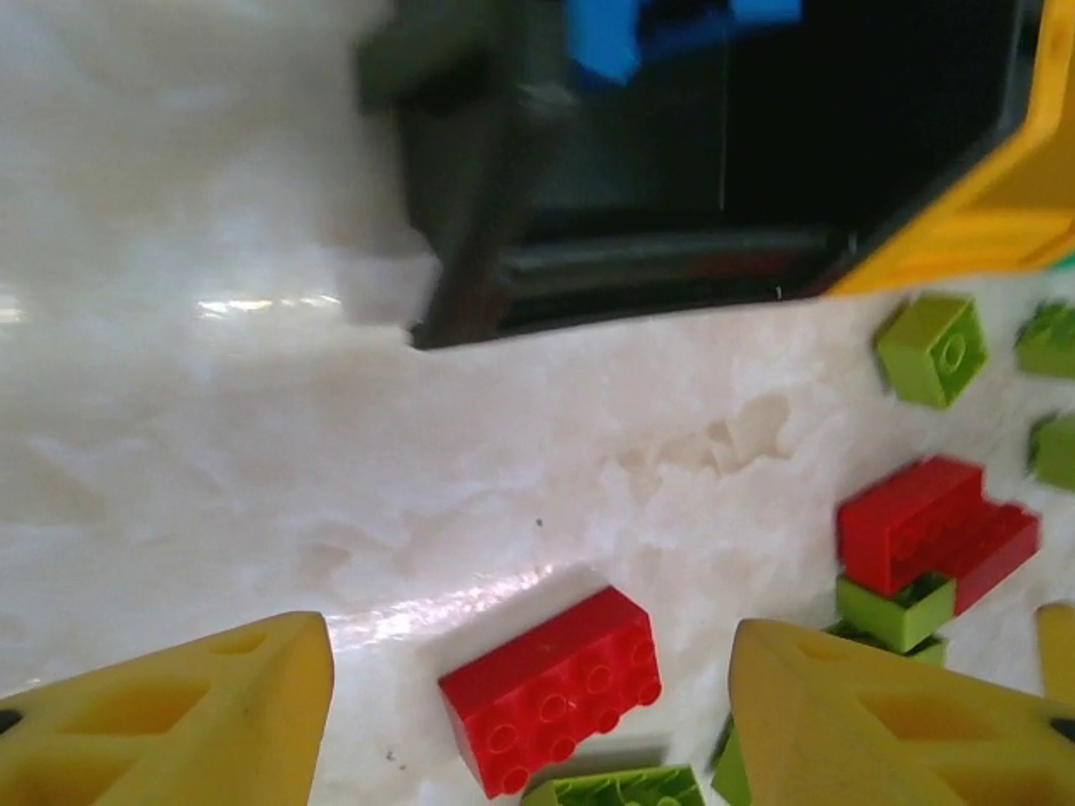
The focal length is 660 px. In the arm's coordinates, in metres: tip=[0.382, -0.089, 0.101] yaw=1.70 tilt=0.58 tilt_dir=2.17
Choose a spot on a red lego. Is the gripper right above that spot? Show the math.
Red lego: at (558, 687)
Spot straight below the gripper: (359, 482)
Gap right in the picture ≈ 0.049 m
Gap up in the picture ≈ -0.064 m
Picture right, in the arm's axes = (cos(yaw), sin(yaw)) = (cos(1.70), sin(1.70)) = (-0.129, 0.992)
Picture up, in the arm's axes = (-sin(yaw), cos(yaw)) = (-0.992, -0.129)
Move = gap right * picture right + gap up * picture up = 0.049 * (-0.129, 0.992) + (-0.064) * (-0.992, -0.129) = (0.057, 0.057) m
New position = tip + move = (0.382, -0.089) + (0.057, 0.057) = (0.439, -0.032) m
Length of the move = sqrt(0.057^2 + 0.057^2) = 0.081 m
Lined up (within 0.02 m)? 0.081 >= 0.02, so no
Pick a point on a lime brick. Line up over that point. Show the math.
Lime brick: at (931, 348)
Spot straight below the gripper: (359, 482)
Gap right in the picture ≈ 0.207 m
Gap up in the picture ≈ 0.027 m
Picture right, in the arm's axes = (cos(yaw), sin(yaw)) = (cos(1.70), sin(1.70)) = (-0.129, 0.992)
Picture up, in the arm's axes = (-sin(yaw), cos(yaw)) = (-0.992, -0.129)
Move = gap right * picture right + gap up * picture up = 0.207 * (-0.129, 0.992) + 0.027 * (-0.992, -0.129) = (-0.053, 0.202) m
New position = tip + move = (0.382, -0.089) + (-0.053, 0.202) = (0.329, 0.113) m
Length of the move = sqrt((-0.053)^2 + 0.202^2) = 0.209 m
Lined up before the move (within 0.02 m)? 0.209 >= 0.02, so no
